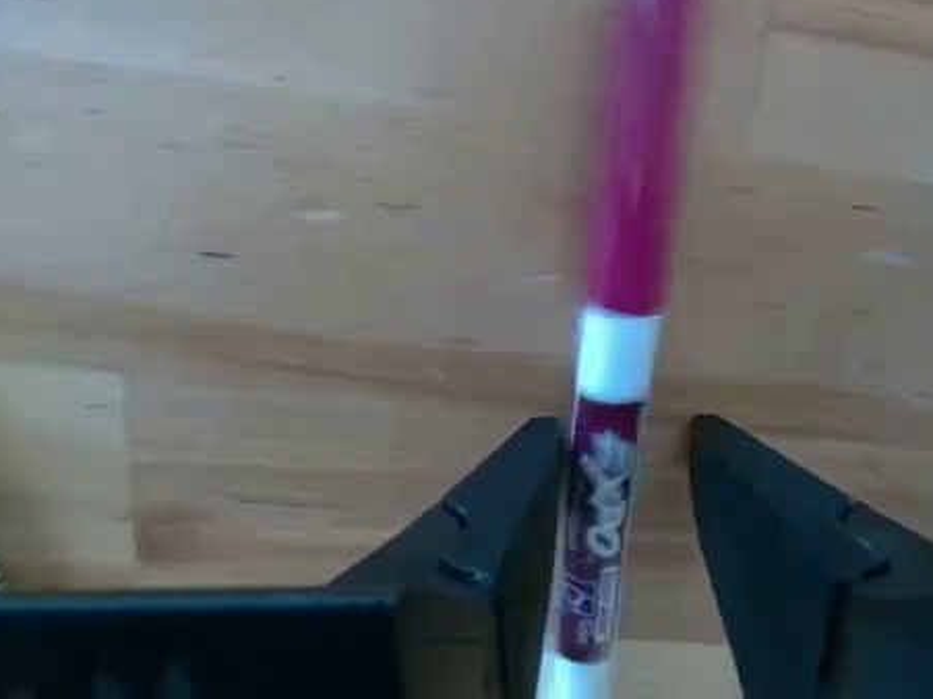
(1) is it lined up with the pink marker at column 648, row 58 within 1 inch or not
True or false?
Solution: False.
